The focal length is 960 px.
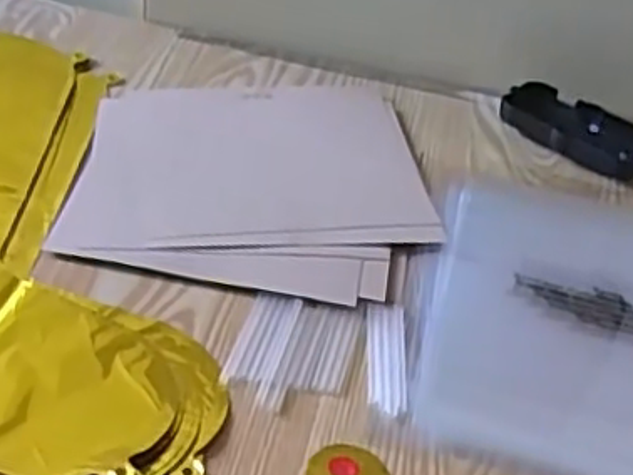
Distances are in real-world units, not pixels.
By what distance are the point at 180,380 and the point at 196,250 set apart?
0.11 metres

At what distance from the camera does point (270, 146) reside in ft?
2.27

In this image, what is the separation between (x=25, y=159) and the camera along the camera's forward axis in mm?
650

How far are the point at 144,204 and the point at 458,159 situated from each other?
23.3cm

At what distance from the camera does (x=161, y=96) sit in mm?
722

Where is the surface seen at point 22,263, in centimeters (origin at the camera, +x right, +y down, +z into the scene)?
(-17.9, 1.6, 57.1)

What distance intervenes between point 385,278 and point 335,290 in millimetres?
35

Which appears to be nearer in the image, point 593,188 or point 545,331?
point 545,331

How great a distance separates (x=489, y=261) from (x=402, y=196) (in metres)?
0.08

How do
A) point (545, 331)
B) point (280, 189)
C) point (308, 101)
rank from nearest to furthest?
point (545, 331), point (280, 189), point (308, 101)

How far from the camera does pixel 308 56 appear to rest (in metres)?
0.80

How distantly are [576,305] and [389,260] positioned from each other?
116mm

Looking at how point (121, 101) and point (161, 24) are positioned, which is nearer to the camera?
point (121, 101)

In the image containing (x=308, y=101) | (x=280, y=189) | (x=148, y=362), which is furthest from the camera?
(x=308, y=101)

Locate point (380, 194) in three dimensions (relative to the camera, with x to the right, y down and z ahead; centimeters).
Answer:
(4.4, -2.9, 66.5)

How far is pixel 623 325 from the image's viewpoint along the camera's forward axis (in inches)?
23.30

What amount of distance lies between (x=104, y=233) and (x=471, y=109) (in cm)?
32.0

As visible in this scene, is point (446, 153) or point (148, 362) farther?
point (446, 153)

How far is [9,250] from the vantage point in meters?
0.58

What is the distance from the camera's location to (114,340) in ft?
1.74

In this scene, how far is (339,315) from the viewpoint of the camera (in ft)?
1.86

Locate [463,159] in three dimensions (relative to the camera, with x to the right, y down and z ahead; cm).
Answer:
(10.6, -5.7, 71.0)

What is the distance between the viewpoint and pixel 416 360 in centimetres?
54.8
